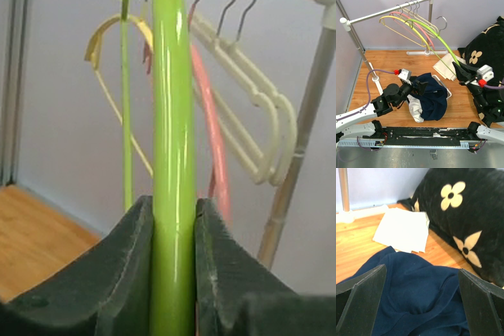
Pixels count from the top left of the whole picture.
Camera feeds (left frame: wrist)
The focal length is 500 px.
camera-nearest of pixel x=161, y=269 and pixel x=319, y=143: Pixel x=161, y=269
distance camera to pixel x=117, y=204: 972 millimetres
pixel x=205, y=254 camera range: 100 millimetres
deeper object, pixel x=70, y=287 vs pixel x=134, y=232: Pixel x=134, y=232
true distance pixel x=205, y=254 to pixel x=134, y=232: 20 millimetres
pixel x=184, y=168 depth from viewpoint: 129 millimetres
